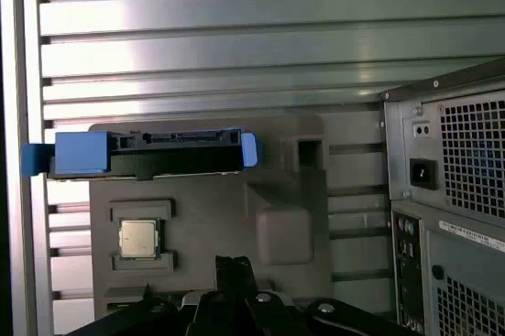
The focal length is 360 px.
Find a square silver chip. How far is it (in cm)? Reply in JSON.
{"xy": [137, 234], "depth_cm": 31.2}
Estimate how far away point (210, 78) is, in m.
0.334
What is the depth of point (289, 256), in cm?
19.2
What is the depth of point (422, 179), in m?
0.295
